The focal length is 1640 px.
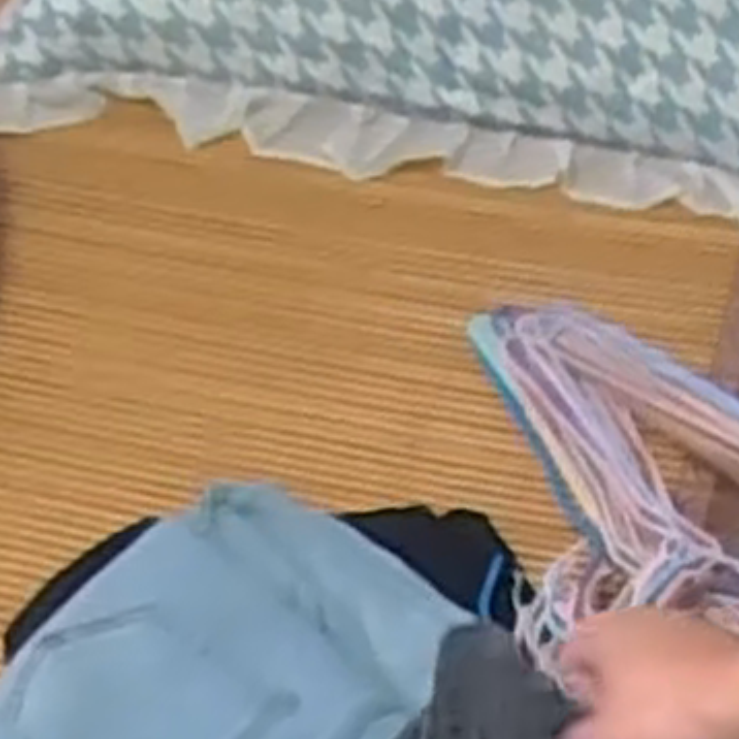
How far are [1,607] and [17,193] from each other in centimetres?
36.5

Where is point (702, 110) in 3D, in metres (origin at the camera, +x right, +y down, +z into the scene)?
(0.244, -0.190, 1.197)

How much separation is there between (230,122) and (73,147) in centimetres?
12.1

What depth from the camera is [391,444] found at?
3.552 ft

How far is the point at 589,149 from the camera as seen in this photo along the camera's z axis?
1.236 m

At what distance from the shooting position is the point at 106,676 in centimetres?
88.5

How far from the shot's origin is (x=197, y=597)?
3.033 feet

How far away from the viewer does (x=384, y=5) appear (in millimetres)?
1263

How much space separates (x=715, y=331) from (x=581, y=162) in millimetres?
183

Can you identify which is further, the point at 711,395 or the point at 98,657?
the point at 711,395

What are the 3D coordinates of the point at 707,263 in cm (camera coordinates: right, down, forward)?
(24.2, -7.7, 116.9)

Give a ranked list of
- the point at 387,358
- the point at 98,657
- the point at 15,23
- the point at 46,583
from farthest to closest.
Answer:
1. the point at 15,23
2. the point at 387,358
3. the point at 46,583
4. the point at 98,657

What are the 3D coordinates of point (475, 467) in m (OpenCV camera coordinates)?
(0.069, 0.063, 1.057)

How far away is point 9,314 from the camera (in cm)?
118.6

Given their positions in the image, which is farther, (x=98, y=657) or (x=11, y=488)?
(x=11, y=488)

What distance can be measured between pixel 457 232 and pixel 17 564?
15.96 inches

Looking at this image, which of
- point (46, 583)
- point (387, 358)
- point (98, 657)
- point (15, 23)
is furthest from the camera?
point (15, 23)

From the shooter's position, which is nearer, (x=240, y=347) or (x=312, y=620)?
(x=312, y=620)

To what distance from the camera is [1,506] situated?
1.075 metres

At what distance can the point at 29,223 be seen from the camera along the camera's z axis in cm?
122.9

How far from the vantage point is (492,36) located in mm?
1247

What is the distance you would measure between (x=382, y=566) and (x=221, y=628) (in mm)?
106

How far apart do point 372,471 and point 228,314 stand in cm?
18.2
